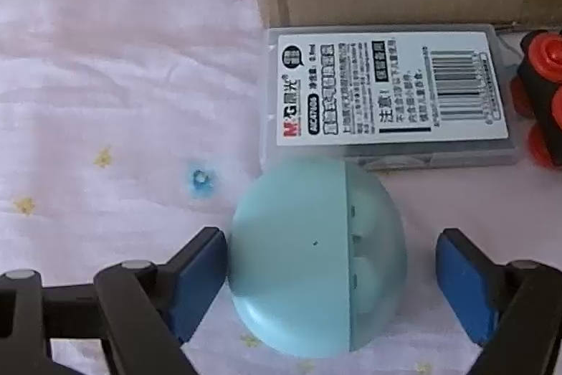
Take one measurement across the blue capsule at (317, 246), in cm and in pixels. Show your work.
Actual size ≈ 5.6 cm
Opposite edges: (317, 156), (317, 358)
Size in pixels = 358 - 156 = 202 px
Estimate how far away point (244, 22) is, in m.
0.202
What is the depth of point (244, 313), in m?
0.132
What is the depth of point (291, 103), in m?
0.174
